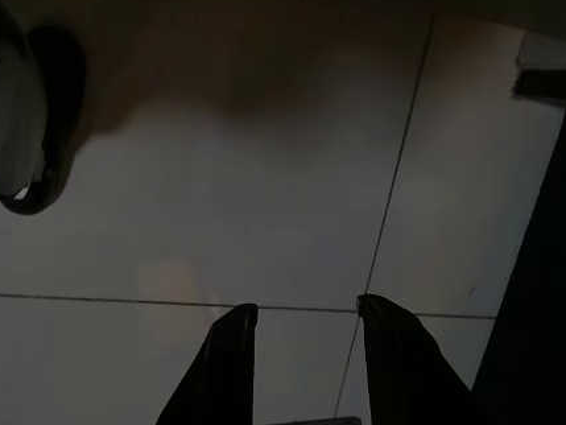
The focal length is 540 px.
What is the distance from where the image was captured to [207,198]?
0.600 metres

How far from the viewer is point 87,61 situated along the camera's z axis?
0.516m

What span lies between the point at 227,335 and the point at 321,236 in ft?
1.858

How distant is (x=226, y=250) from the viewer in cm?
62.7

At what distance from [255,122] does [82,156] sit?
0.604ft

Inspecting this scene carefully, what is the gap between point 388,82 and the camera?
61.1 cm

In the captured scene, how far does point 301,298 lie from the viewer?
0.675m

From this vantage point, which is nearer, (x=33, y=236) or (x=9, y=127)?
(x=9, y=127)

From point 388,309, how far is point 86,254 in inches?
21.26

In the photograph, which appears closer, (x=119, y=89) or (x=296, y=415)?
(x=119, y=89)

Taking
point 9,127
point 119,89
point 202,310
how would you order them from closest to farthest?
point 9,127 → point 119,89 → point 202,310

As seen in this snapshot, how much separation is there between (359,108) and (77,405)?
1.596 feet

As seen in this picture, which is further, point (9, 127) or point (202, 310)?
point (202, 310)

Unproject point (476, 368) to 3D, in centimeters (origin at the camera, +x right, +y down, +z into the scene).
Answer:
(28.5, 23.0, 78.7)

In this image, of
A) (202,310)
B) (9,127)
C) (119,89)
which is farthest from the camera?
(202,310)

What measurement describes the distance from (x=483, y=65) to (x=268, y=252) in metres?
0.331

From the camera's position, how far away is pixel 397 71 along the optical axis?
0.610 metres

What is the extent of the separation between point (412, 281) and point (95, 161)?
42.2 cm

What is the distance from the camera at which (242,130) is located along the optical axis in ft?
1.916

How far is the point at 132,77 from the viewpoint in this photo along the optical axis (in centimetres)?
53.4

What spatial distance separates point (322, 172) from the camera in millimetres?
626

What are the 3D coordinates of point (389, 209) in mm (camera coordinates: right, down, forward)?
(131, -4, 667)

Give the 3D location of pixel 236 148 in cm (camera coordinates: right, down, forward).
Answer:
(-5.1, -7.0, 59.0)
